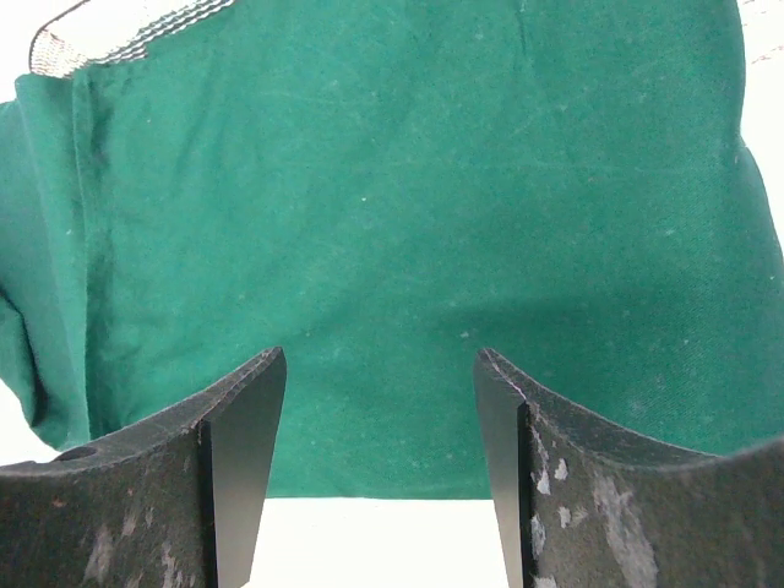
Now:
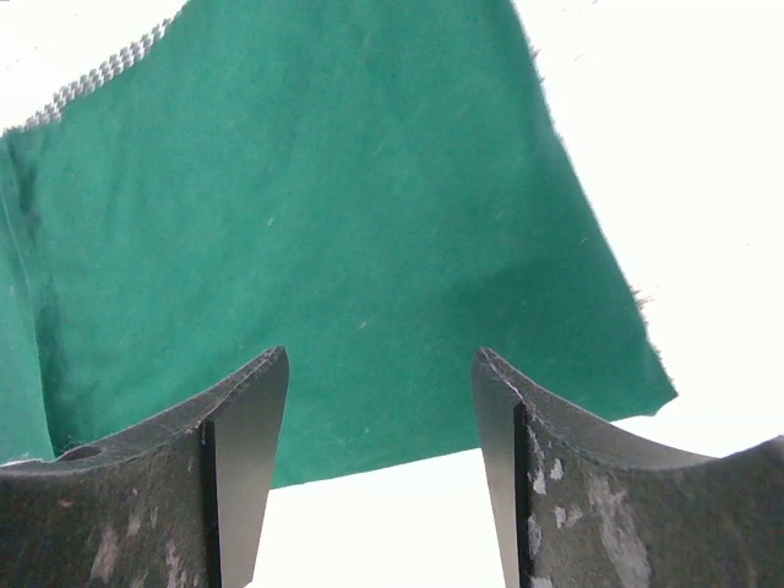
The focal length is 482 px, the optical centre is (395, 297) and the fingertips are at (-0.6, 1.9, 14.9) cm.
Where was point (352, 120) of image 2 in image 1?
[487, 95]
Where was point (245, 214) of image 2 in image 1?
[335, 187]
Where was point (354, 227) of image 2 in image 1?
[468, 219]
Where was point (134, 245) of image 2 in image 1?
[202, 203]
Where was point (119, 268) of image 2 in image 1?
[183, 225]
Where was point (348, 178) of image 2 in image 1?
[470, 161]
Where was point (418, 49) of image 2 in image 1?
[592, 19]
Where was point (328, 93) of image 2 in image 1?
[463, 60]
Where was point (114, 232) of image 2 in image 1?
[184, 185]
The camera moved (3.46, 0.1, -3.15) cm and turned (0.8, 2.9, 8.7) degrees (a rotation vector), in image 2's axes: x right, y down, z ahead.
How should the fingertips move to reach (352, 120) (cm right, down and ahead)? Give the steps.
Same point in image 1: (487, 95)
Lens distortion: small
Without the rotation = (487, 95) rotated by (-0.8, -2.9, -8.7) degrees = (431, 95)
Disparity in x = 431 - 352 = 79 px
Pixels from centre = 431 - 395 = 36 px
Depth = (focal length * move right - pixels from centre * move ahead) / disparity = (482 * 3.46 - 36 * (-3.15)) / 79 = (1667.72 - (-113.4)) / 79 = 1781.12 / 79 = 22.5 cm
Right of the camera = (x - centre x) * depth / focal length = (352 - 395) * 22.5 / 482 = -2.0 cm
Down from the camera = (y - centre y) * depth / focal length = (120 - 297) * 22.5 / 482 = -8.3 cm
From the fingertips = (right, down, depth) - fingertips = (-2.0, -8.3, 22.5) - (-0.6, 1.9, 14.9) = (-1.4, -10.2, 7.6) cm
Would closing now pinch that exact spot? no
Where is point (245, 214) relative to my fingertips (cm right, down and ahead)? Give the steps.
Same point in image 1: (335, 187)
Lens distortion: small
Without the rotation = (335, 187) rotated by (-0.8, -2.9, -8.7) degrees = (295, 205)
Disparity in x = 295 - 245 = 50 px
Pixels from centre = 295 - 395 = -100 px
Depth = (focal length * move right - pixels from centre * move ahead) / disparity = (482 * 3.46 - (-100) * (-3.15)) / 50 = (1667.72 - 315) / 50 = 1352.72 / 50 = 27.1 cm
Right of the camera = (x - centre x) * depth / focal length = (245 - 395) * 27.1 / 482 = -8.4 cm
Down from the camera = (y - centre y) * depth / focal length = (214 - 297) * 27.1 / 482 = -4.7 cm
From the fingertips = (right, down, depth) - fingertips = (-8.4, -4.7, 27.1) - (-0.6, 1.9, 14.9) = (-7.8, -6.6, 12.2) cm
Would closing now pinch that exact spot? no
